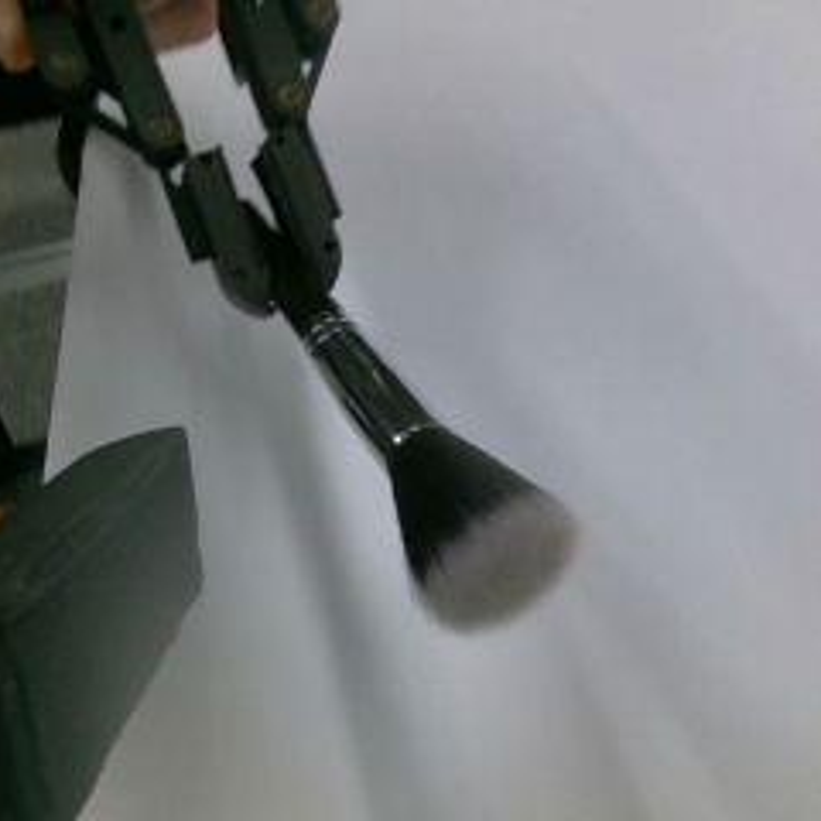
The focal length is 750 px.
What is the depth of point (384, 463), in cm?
13.0
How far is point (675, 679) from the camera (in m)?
0.183
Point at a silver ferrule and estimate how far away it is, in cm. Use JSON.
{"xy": [391, 419], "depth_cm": 13.2}
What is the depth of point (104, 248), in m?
0.295
